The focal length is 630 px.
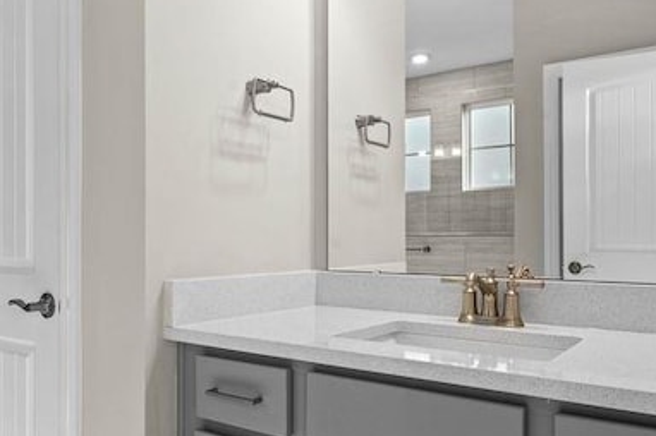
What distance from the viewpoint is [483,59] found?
1710 millimetres

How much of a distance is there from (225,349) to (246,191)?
48 cm

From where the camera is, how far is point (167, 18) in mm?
1524

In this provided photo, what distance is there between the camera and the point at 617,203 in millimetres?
1509

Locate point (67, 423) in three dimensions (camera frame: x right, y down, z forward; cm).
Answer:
(-67, 53, 158)

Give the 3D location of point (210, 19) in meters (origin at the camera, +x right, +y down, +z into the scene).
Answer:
(-0.30, -0.50, 1.64)

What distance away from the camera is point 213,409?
1.41 m

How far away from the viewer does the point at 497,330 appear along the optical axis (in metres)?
1.49

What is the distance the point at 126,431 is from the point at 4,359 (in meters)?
0.56

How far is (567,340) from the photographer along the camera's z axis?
4.55 ft

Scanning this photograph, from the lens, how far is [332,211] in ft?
6.41

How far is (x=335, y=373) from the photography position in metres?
1.24

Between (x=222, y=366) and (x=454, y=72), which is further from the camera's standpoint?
(x=454, y=72)

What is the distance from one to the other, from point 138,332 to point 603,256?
1.12 metres

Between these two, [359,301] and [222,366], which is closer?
[222,366]

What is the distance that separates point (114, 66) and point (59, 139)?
0.27 metres

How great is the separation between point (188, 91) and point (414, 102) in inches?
25.8

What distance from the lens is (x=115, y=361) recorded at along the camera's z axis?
1.50 m

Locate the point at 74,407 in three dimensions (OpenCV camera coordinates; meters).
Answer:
(-0.65, 0.49, 1.57)

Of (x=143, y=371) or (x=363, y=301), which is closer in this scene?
(x=143, y=371)

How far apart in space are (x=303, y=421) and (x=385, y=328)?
392 millimetres
